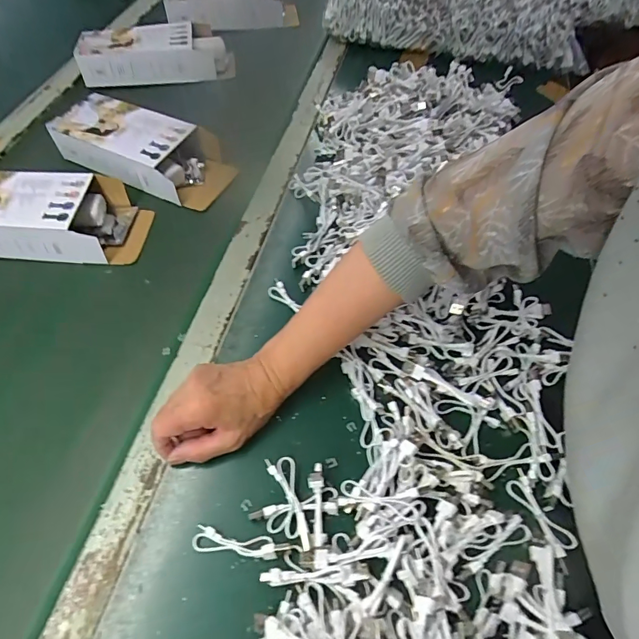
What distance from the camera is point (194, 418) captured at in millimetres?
349

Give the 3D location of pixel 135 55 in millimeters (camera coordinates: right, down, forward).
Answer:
(-299, -428, 680)

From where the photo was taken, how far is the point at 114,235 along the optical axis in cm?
53.0

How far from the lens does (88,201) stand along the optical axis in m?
0.52

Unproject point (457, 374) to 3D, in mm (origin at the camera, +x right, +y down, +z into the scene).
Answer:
(139, 56, 423)

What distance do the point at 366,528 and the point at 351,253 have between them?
22.5 centimetres

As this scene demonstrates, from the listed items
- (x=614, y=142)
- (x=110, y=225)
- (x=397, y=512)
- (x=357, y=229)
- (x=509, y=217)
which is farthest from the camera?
(x=110, y=225)

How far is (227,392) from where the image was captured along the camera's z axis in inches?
14.33

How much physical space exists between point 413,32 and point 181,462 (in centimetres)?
76.2

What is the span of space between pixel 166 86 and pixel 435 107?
0.46 metres

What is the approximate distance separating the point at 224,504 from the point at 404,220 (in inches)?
11.01

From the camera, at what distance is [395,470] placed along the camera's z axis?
0.35 meters

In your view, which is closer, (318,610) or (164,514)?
(318,610)

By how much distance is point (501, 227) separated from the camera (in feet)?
0.93

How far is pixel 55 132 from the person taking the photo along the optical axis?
22.76 inches

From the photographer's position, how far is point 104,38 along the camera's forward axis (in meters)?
0.71

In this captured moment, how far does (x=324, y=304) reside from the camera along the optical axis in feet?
1.17

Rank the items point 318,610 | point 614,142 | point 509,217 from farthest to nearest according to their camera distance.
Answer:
point 318,610
point 509,217
point 614,142

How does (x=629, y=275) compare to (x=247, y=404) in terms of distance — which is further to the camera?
(x=247, y=404)

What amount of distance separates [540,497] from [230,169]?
0.54 m

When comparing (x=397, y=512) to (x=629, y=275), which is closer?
(x=629, y=275)

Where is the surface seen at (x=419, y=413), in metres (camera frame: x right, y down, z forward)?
(0.094, 0.089, 0.394)

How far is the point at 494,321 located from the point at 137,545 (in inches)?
15.70
